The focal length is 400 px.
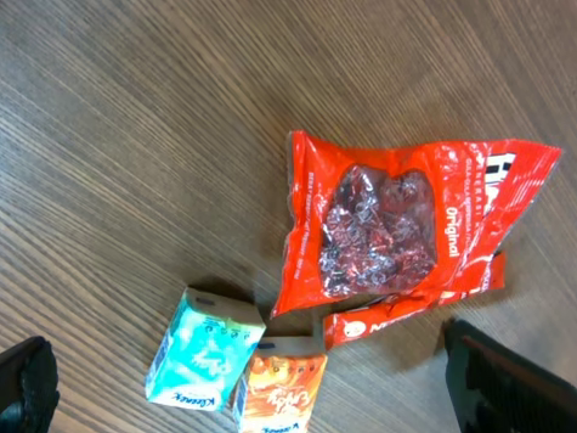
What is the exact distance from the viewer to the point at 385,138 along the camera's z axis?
0.810 feet

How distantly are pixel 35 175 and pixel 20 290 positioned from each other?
6.9cm

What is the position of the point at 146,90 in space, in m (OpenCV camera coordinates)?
(-0.071, -0.063, 0.191)

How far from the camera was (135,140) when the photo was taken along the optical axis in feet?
0.651

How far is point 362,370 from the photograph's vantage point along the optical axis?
0.323 metres

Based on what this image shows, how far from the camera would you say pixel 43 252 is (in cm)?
20.4

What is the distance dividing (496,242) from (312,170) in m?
0.153

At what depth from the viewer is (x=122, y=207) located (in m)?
0.209

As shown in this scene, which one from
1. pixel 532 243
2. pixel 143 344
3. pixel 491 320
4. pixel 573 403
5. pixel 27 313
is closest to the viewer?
pixel 573 403

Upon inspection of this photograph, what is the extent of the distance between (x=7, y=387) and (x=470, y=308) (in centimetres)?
33.3

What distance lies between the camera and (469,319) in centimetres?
34.0

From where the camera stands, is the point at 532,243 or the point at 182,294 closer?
the point at 182,294

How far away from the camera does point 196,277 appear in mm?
241

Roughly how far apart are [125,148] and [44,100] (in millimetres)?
43

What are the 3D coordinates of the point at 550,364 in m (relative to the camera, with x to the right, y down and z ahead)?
(0.254, 0.144, 0.405)

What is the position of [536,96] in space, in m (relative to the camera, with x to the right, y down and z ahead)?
(0.161, -0.078, 0.272)

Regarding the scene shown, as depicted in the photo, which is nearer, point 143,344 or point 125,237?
point 125,237

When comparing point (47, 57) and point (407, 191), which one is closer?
point (47, 57)

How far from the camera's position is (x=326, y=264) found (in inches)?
8.75

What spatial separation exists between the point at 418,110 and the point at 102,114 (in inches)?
7.13

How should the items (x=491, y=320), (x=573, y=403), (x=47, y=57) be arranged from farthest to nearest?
(x=491, y=320), (x=47, y=57), (x=573, y=403)

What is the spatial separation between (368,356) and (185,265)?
0.172 m

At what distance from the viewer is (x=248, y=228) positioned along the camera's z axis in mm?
240
